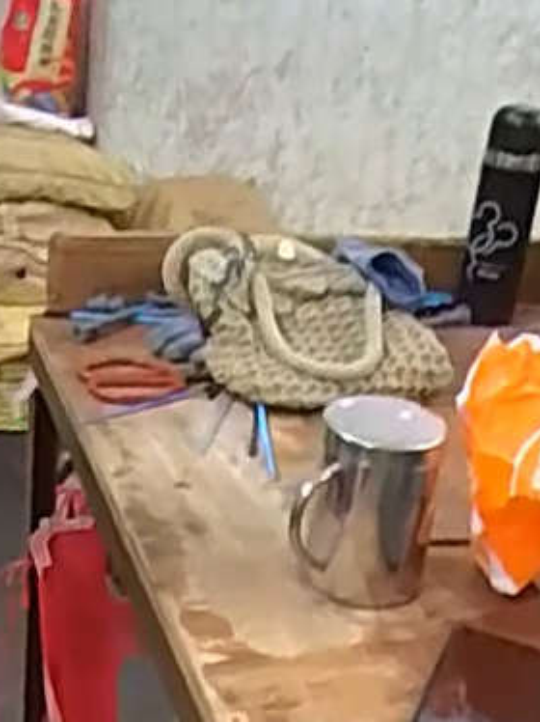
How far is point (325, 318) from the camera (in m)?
1.04
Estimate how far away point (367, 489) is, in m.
0.72
